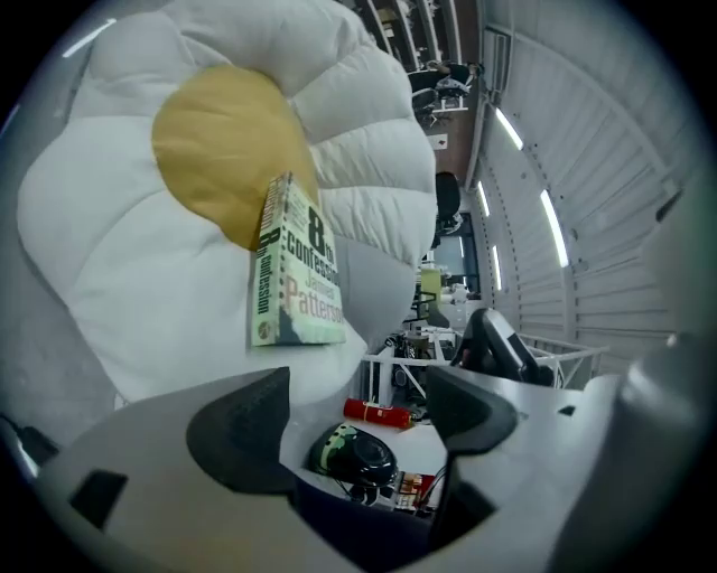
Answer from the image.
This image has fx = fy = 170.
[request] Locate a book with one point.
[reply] (x=298, y=269)
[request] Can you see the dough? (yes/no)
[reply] no
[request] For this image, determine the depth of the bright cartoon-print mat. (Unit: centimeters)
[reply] not in view
